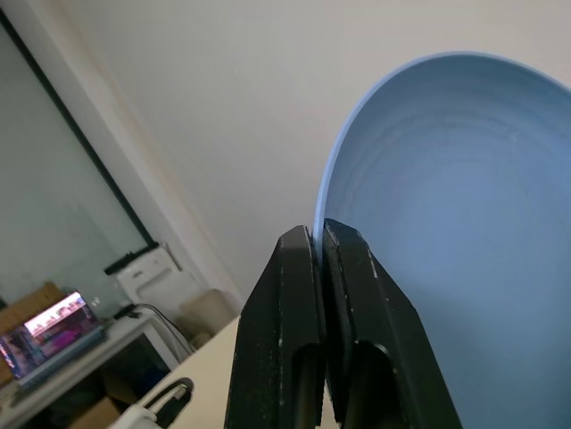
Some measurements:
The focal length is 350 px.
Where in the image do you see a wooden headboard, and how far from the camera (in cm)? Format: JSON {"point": null, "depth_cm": null}
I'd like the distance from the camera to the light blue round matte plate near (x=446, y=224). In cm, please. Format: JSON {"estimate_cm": 13.6}
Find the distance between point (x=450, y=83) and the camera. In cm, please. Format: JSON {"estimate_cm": 13.8}
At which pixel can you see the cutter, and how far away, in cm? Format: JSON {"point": null, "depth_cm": null}
